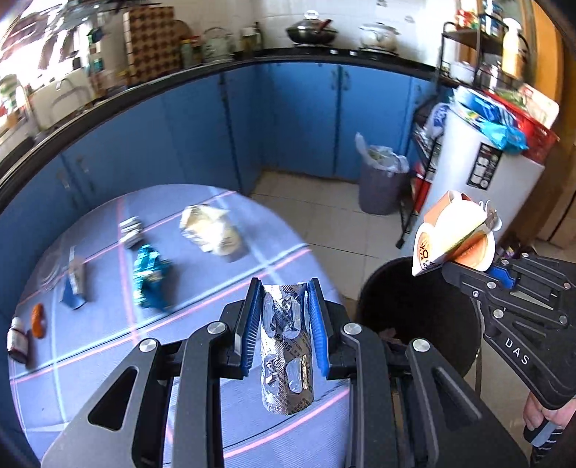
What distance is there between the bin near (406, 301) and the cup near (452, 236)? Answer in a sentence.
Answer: My estimate is 33.7 cm.
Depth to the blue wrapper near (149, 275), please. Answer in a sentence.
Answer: That's 21.2 cm.
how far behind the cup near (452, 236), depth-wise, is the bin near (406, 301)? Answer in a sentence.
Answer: I'd say 27.9 cm.
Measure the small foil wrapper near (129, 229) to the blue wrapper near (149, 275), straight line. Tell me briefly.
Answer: Somewhere around 12.3 cm.
